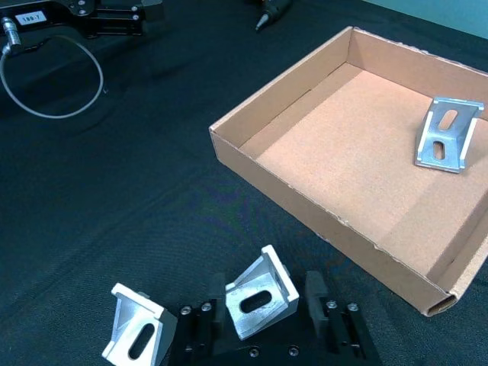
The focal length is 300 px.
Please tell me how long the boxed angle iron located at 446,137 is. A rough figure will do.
Somewhere around 6 centimeters.
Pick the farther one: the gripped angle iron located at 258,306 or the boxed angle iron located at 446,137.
That's the boxed angle iron.
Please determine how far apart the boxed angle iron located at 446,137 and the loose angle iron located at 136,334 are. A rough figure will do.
roughly 29 centimeters
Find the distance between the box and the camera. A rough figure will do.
About 21 centimeters from the camera.
